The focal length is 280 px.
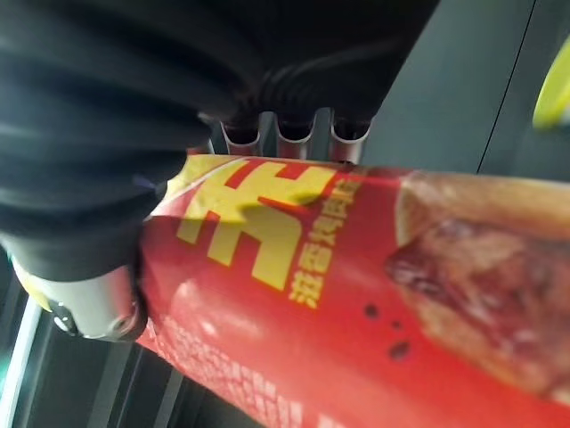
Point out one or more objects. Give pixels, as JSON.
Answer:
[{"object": "red can", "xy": [356, 294]}]

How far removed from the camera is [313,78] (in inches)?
2.70

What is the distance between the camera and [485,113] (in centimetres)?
37.5

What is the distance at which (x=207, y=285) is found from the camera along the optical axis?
74 mm

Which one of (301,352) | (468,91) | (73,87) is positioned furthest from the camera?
(468,91)

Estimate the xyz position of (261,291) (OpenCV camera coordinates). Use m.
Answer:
(-0.002, 0.015, 0.068)

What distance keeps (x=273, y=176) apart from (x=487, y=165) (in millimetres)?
408

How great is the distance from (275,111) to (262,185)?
0.069ft

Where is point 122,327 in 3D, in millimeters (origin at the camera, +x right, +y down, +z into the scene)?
(-44, 29, 83)

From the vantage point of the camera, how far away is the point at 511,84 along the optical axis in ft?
1.196

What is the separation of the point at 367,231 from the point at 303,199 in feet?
0.061

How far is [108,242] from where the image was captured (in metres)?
0.067

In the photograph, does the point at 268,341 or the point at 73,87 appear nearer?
the point at 73,87

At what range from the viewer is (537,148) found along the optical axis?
1.137ft

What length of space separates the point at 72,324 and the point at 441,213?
0.101m

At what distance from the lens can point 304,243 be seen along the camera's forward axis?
68 mm

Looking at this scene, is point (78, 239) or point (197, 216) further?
point (197, 216)

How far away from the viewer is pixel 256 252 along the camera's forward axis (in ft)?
0.231
